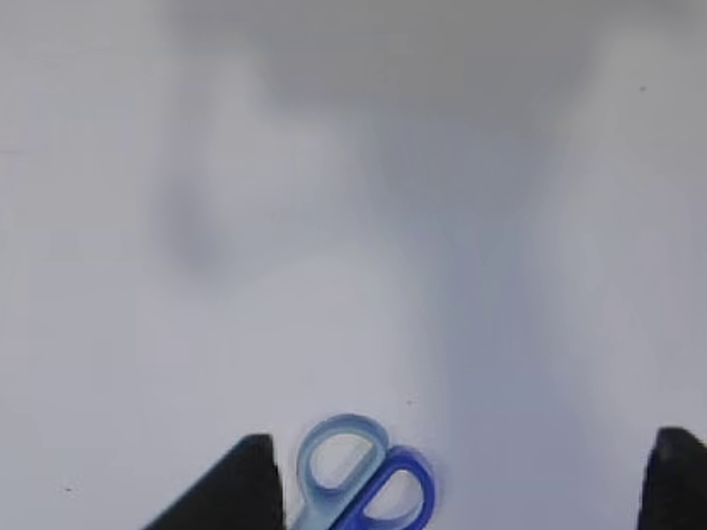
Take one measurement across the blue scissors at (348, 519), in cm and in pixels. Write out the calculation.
Real size ≈ 4.5 cm
Edges: (299, 513), (422, 529)
Apparent size = √((422 − 299)² + (529 − 513)²) = 124 px
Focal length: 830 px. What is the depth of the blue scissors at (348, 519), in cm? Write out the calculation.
Depth = focal length × real size / apparent size = 830 × 4.5 / 124 = 30.1 cm
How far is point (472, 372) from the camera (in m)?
0.306
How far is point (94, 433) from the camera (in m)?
0.292
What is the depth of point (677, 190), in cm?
30.4
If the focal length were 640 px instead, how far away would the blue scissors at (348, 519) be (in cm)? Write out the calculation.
Depth = focal length × real size / apparent size = 640 × 4.5 / 124 = 23.2 cm
